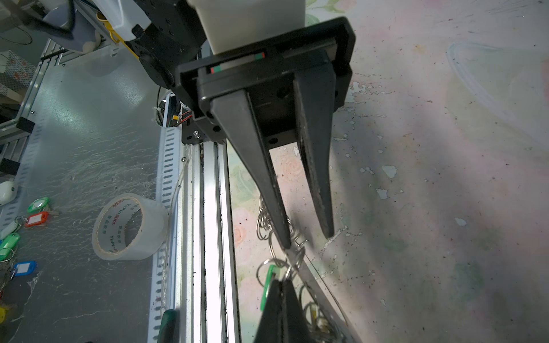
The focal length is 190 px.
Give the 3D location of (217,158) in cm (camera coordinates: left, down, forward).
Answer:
(11.4, -3.5, 35.8)

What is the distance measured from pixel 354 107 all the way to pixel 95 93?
613mm

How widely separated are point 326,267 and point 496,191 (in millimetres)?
239

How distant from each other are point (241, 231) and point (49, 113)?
60.7 cm

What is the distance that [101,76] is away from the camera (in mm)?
501

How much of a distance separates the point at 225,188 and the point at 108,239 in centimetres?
19.1

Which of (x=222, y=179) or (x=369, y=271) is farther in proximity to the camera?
(x=222, y=179)

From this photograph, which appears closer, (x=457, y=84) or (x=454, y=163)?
(x=454, y=163)

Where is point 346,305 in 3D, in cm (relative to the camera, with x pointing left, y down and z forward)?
(-8.3, 14.6, 23.9)

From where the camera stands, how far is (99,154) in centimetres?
40.9

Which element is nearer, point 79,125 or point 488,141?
point 488,141

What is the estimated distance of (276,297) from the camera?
81 millimetres

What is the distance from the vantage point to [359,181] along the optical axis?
0.941 ft

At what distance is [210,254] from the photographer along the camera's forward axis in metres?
0.29

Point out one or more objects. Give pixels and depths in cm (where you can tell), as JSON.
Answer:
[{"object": "green-tagged key", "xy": [269, 285]}, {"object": "tape roll", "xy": [127, 227], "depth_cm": 33.3}]

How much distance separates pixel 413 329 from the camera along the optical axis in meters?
0.22

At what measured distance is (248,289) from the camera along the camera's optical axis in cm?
26.8

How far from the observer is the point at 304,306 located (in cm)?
18.3
